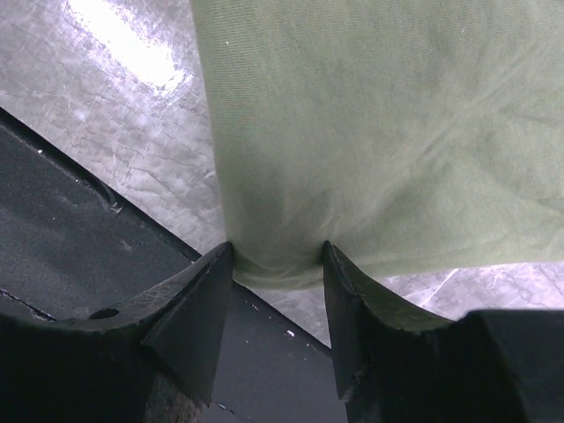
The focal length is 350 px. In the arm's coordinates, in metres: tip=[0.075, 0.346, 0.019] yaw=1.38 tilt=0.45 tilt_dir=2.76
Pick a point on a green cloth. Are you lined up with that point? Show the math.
Green cloth: at (389, 129)
Spot straight below the gripper: (276, 247)
Error right in the image ≈ 0.044 m
Error up in the image ≈ 0.051 m
Image right, in the arm's axes = (cos(yaw), sin(yaw)) = (cos(1.38), sin(1.38)) = (0.190, 0.982)
Image up, in the arm's axes = (-sin(yaw), cos(yaw)) = (-0.982, 0.190)
Move = error right * image right + error up * image up = 0.044 * (0.190, 0.982) + 0.051 * (-0.982, 0.190) = (-0.042, 0.053) m
New position = tip + move = (0.075, 0.346) + (-0.042, 0.053) = (0.033, 0.399) m
Distance to move = sqrt((-0.042)^2 + 0.053^2) = 0.068 m
Lined up (within 0.02 m)? 0.068 >= 0.02, so no
